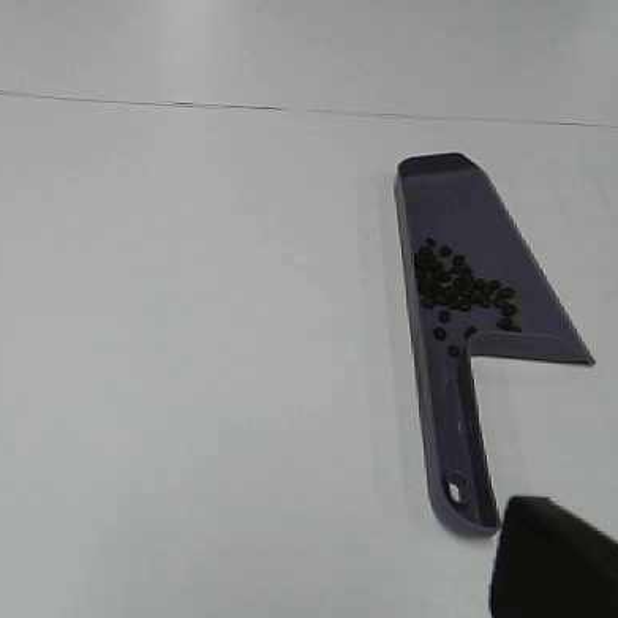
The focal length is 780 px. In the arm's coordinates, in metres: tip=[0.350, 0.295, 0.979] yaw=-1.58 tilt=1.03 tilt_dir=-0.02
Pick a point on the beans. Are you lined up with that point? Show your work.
Beans: pixel (467, 291)
Spot straight below the gripper: below the image
Gap right in the image ≈ 0.177 m
Gap up in the image ≈ 0.298 m
Image right, in the arm's axes = (cos(yaw), sin(yaw)) = (cos(-1.58), sin(-1.58)) = (-0.009, -1.000)
Image up, in the arm's axes = (-sin(yaw), cos(yaw)) = (1.000, -0.009)
Move = gap right × image right + gap up × image up = 0.177 × (-0.009, -1.000) + 0.298 × (1.000, -0.009) = (0.296, -0.180) m
New position = tip + move = (0.350, 0.295) + (0.296, -0.180) = (0.646, 0.115) m
Distance to move = √(0.296² + (-0.180)²) = 0.346 m
Lined up (within 0.02 m)? 0.346 ≥ 0.02, so no
